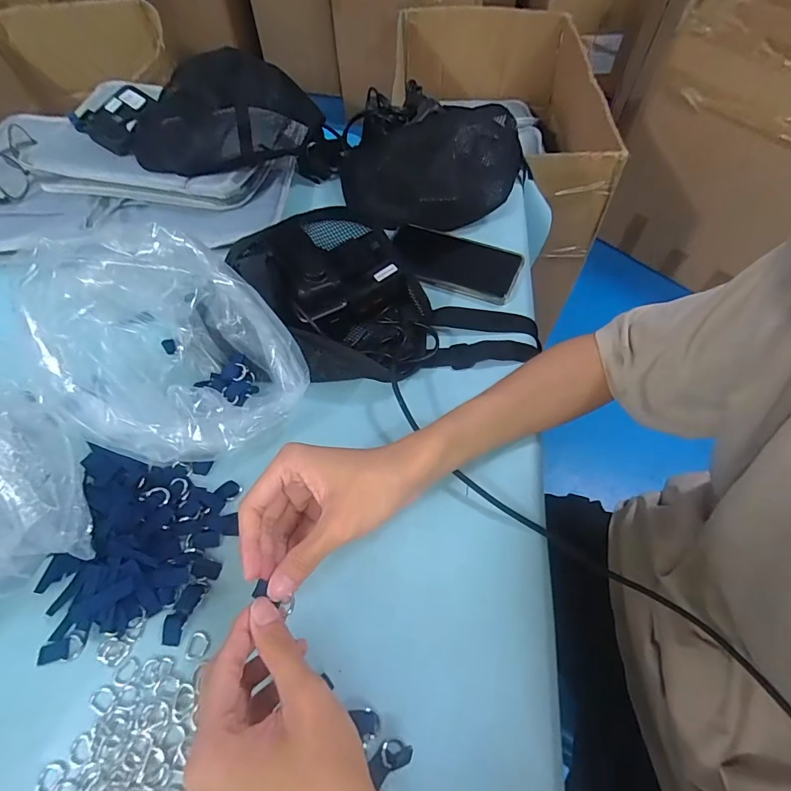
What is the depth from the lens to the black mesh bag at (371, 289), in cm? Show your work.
Edge pixels: (282, 220), (521, 362)
True span parallel to the image plane ≈ 27.9 cm
Span in pixels = √((521 − 282)² + (362 − 220)²) = 278 px
Focal length ≈ 430 px
Depth = focal length × true span / span in pixels = 430 × 27.9 / 278 = 43.2 cm
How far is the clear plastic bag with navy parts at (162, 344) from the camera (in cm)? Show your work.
Edge pixels: (33, 342), (296, 342)
True span parallel to the image plane ≈ 23.9 cm
Span in pixels = 296 − 33 = 263 px
Depth = focal length × true span / span in pixels = 430 × 23.9 / 263 = 39.1 cm
